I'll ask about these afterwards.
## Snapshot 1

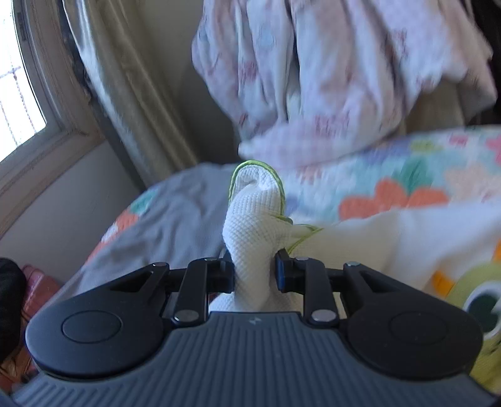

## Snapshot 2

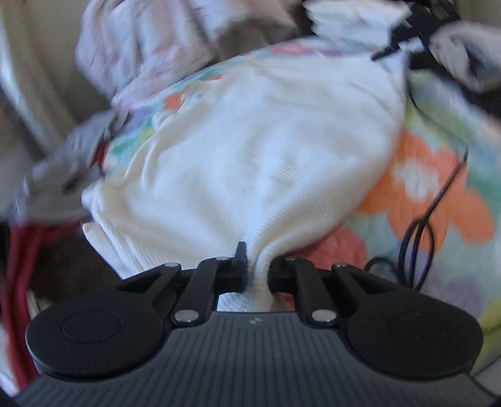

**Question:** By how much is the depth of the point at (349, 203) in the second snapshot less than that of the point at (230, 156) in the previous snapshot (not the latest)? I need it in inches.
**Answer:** 36.0

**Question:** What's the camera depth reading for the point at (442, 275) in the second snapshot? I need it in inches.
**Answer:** 5.1

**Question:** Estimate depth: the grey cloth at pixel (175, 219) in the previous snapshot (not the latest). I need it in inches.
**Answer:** 15.1

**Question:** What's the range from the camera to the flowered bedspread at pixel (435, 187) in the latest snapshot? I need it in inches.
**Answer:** 7.2

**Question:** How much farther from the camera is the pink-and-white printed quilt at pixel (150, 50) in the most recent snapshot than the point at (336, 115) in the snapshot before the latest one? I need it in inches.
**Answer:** 8.2

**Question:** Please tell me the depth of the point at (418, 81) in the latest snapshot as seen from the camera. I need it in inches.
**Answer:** 12.6

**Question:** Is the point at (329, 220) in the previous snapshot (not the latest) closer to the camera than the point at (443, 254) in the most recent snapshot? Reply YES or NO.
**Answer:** NO

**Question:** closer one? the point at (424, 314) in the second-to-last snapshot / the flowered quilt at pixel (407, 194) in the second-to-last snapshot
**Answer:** point at (424, 314) in the second-to-last snapshot

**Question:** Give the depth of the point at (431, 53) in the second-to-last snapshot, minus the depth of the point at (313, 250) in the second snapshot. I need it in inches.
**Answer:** 4.2

